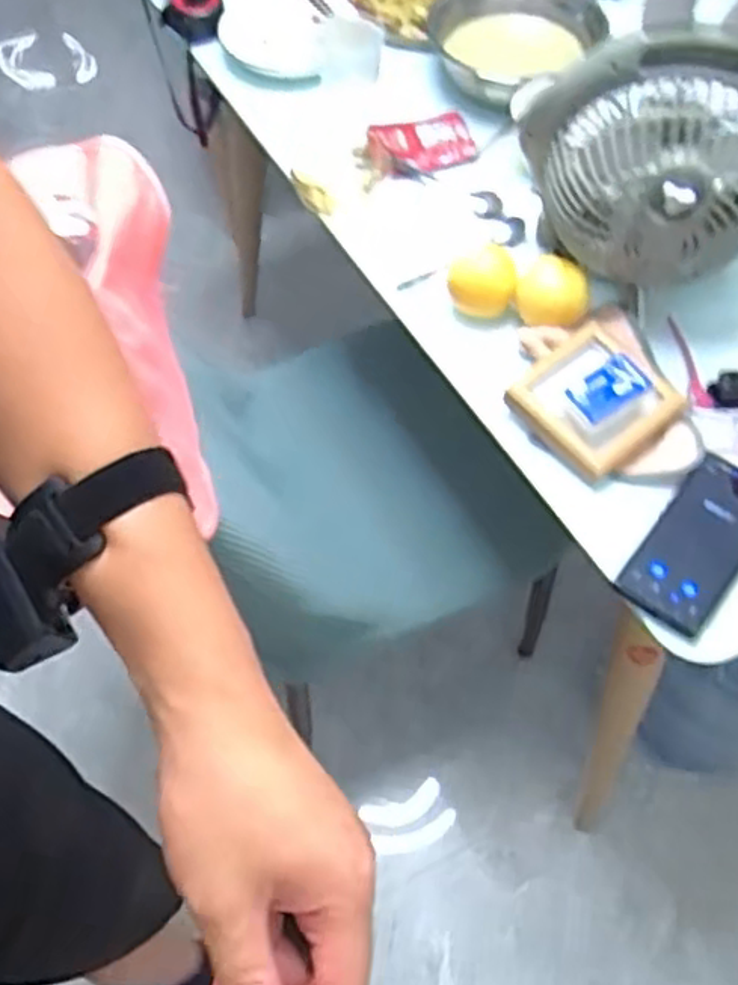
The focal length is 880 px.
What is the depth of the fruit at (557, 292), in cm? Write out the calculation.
Edges: (514, 292), (590, 292)
Actual size ~ 7.5 cm
Size in pixels = 590 - 514 = 76 px
Distance = focal length * actual size / size in pixels = 880 * 7.5 / 76 = 86.8 cm
